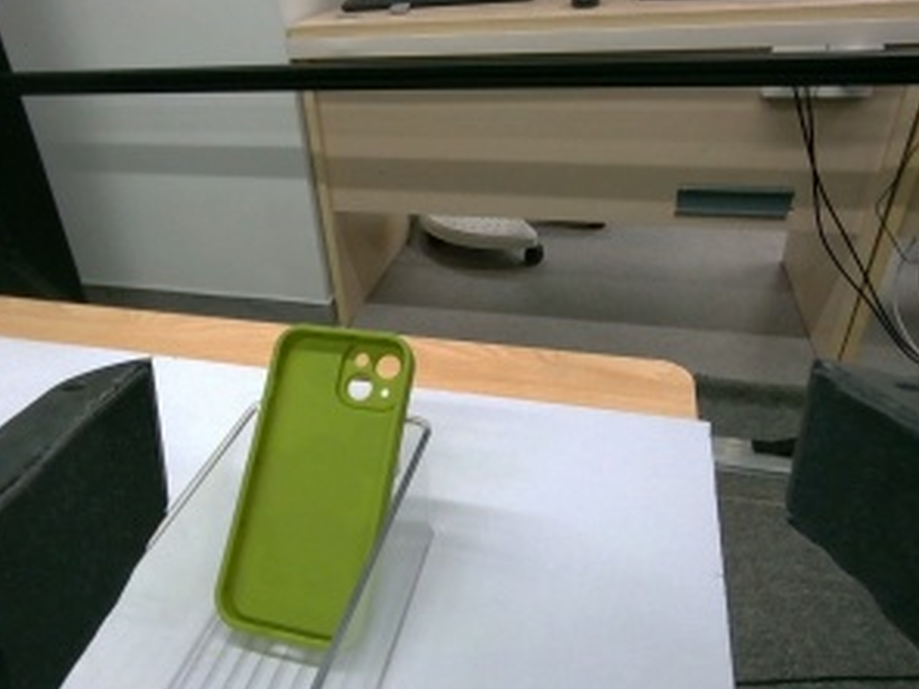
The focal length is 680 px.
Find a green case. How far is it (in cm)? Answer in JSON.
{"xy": [318, 479], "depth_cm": 33.5}
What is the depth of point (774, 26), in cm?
114.8
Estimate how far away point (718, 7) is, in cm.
123.4
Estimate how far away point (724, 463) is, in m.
1.23
